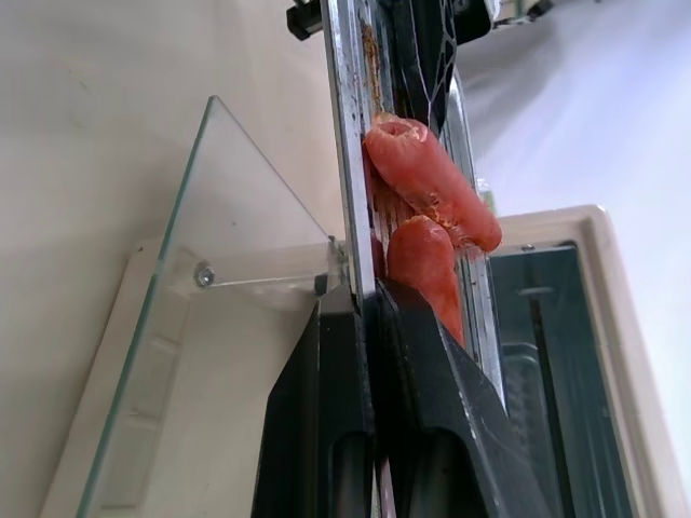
I'd like to know which is nearer the camera: the surface at (389, 116) or the surface at (141, 490).
the surface at (389, 116)
Which is closer to the camera if you compare the surface at (152, 500) and the surface at (434, 151)?
the surface at (434, 151)
Estimate the true distance between the surface at (403, 344) and the surface at (434, 151). [inches]
2 inches
Camera-to-surface at (403, 344) range (inches)?
3 inches
checking depth order, the surface at (32, 501) or the surface at (138, 120) nearer the camera?
the surface at (32, 501)
Determine the distance from the surface at (389, 116) to the surface at (32, 501). [inches]
6 inches
What's the 3D distance the surface at (138, 120) to the surface at (152, 500) (inches)?
6 inches
